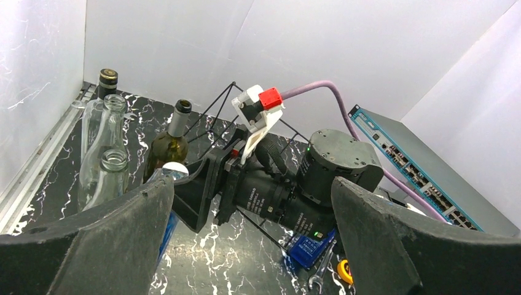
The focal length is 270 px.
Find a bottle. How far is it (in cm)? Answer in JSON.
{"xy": [169, 147], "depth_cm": 51.2}
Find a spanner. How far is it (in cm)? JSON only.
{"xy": [315, 279], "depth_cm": 67.4}
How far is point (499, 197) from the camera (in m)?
0.757
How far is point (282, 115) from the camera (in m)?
1.054
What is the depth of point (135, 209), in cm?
10.4
